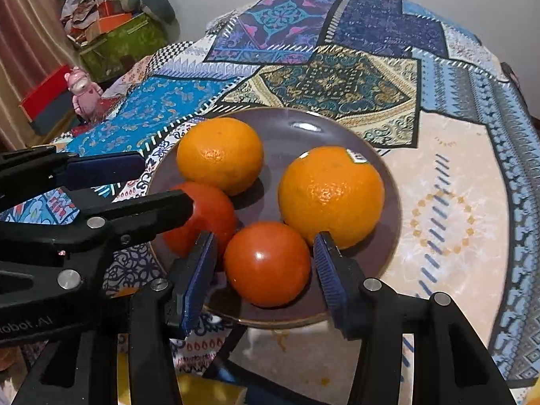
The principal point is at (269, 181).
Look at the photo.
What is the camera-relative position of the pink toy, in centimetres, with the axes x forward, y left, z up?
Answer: 71.7, 67.8, 33.2
